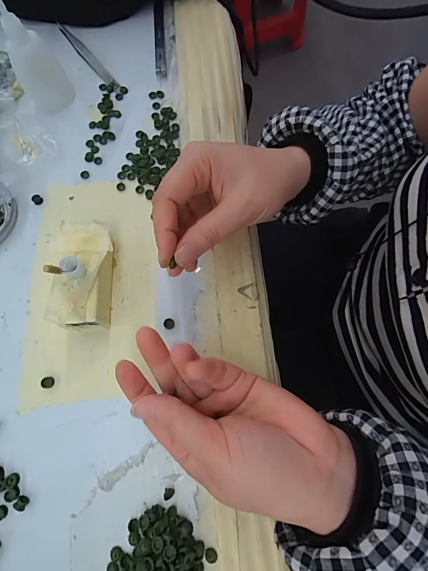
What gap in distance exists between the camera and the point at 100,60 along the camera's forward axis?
1.051 ft

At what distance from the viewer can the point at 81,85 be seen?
0.314 meters

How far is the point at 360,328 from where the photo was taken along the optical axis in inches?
13.10

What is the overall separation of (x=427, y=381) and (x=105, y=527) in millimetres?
244

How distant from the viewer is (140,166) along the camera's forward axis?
0.286 meters

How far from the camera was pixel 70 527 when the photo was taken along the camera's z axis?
0.214 meters

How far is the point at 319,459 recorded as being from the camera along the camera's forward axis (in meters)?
0.168

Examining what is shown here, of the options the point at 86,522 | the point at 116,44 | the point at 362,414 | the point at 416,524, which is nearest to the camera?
the point at 416,524

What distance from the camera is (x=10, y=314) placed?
9.93 inches

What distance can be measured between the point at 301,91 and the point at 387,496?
1.744 meters

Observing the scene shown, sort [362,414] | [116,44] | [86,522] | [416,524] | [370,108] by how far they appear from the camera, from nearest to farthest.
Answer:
[416,524] → [362,414] → [86,522] → [370,108] → [116,44]

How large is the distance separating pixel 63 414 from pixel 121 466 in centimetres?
5.9

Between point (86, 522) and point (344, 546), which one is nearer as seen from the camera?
point (344, 546)

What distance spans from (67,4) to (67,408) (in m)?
0.431

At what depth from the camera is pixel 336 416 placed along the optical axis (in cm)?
20.5

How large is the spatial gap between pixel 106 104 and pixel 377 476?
379mm

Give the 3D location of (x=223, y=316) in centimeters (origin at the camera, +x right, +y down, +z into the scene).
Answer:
(0.7, 2.4, 25.2)

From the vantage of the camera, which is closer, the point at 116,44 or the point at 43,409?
the point at 43,409

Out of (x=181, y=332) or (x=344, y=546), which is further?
(x=181, y=332)

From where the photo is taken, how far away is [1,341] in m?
0.248

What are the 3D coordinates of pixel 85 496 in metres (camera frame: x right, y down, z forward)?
(-0.092, 0.149, 0.220)

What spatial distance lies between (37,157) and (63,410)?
0.783 ft

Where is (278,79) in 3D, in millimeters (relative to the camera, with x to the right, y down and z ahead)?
(304, -985, 1416)
